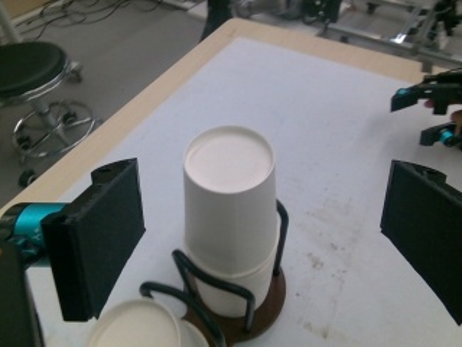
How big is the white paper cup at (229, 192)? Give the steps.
Physical size: about 10.4 cm
Edges: (228, 126), (231, 273)
Apparent size = sqrt((231 - 228)^2 + (273 - 126)^2) = 147 px
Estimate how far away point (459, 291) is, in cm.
7.3
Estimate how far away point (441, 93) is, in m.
0.418
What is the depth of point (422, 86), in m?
0.430
